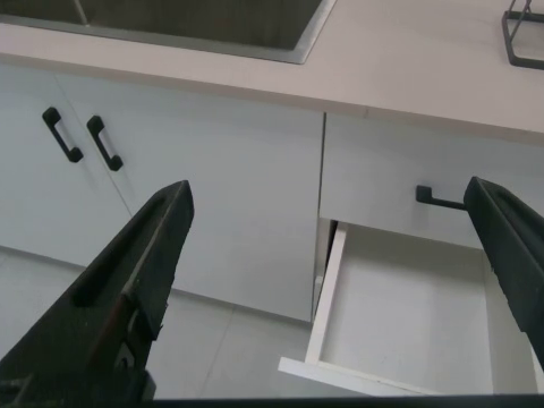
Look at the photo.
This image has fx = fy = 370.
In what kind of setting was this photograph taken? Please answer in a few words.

A kitchen

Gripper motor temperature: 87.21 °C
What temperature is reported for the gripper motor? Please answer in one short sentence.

The gripper motor temperature is 87.21 °C.

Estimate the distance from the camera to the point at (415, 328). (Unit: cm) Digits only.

64.0

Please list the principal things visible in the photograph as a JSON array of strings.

["sink", "countertop", "cupboard doors", "closed drawer", "open drawer", "handles", "tiled floor", "dark metal frame", "gripper fingers"]

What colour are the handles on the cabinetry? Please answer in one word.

Black

